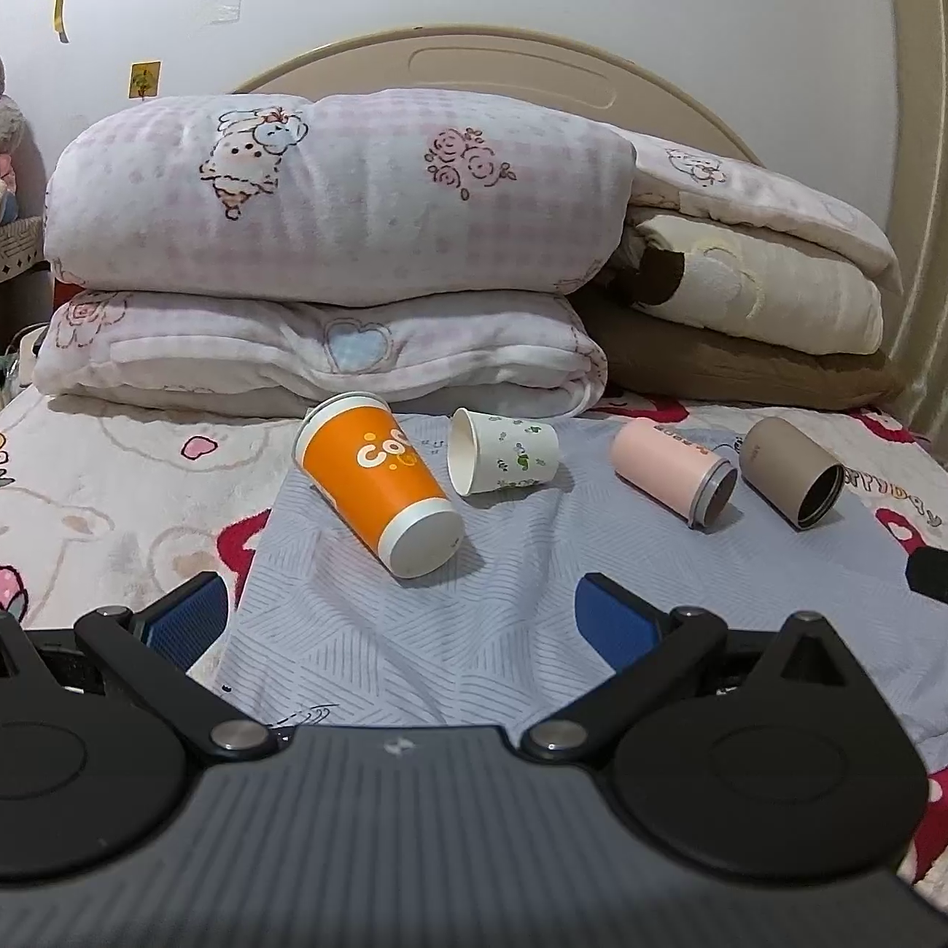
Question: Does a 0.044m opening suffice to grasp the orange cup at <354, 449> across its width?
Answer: no

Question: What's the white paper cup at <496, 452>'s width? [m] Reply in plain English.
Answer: Looks like 0.06m.

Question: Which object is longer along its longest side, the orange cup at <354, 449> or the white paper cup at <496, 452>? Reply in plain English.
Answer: The orange cup comes out bigger.

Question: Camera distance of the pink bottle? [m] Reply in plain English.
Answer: The camera is 0.40m from the pink bottle.

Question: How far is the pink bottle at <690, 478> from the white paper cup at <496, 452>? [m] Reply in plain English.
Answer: ~0.17m

